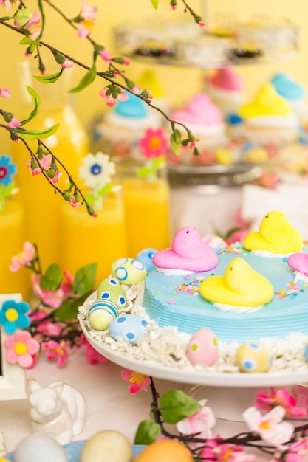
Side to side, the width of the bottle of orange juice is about 7 centimeters.
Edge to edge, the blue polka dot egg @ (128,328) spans 2 centimeters.
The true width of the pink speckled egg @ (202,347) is 2 centimeters.
